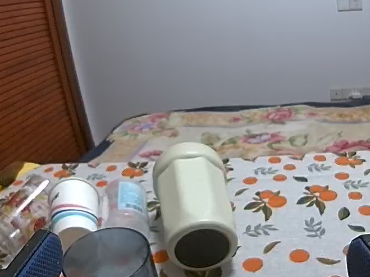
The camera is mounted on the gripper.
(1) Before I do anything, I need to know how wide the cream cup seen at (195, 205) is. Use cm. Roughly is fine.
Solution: The cream cup seen at (195, 205): about 7 cm.
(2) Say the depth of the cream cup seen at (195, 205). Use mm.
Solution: That's 323 mm.
